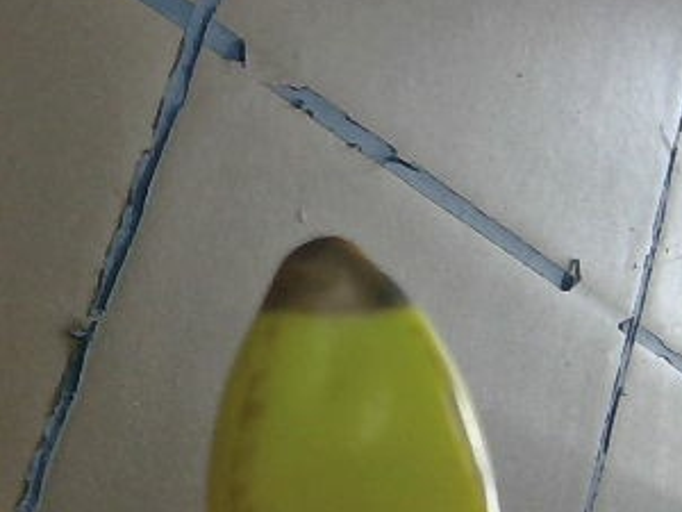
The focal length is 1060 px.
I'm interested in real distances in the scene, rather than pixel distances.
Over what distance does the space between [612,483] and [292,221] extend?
0.291 meters

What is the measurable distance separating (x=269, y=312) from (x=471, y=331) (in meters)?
0.303

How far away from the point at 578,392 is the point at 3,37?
0.358 meters

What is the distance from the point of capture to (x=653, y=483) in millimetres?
617

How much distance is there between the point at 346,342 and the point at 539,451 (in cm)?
38.2

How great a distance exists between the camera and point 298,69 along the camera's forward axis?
0.364 m

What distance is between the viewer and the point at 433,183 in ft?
1.412

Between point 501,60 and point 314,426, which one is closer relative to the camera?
point 314,426

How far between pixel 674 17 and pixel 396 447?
481 mm

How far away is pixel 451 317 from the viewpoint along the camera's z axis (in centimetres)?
45.2

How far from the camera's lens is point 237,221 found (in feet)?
1.156

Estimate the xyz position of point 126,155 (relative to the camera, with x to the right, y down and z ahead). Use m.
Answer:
(-0.065, -0.030, 0.314)

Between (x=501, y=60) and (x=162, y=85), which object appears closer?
(x=162, y=85)

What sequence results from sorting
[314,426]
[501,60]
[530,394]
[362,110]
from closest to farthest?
1. [314,426]
2. [362,110]
3. [501,60]
4. [530,394]

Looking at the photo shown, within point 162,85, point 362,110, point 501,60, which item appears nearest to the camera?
point 162,85

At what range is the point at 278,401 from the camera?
0.147 metres

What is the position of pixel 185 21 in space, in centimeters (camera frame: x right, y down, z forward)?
(-4.9, -7.3, 32.3)

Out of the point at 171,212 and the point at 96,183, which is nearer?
the point at 96,183

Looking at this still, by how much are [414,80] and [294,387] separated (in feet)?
0.919

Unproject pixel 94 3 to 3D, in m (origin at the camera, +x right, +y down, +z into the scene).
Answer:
(-0.071, -0.073, 0.298)

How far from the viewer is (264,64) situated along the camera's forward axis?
1.154ft

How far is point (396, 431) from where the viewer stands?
14.9cm

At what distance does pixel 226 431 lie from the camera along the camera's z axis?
0.487 ft
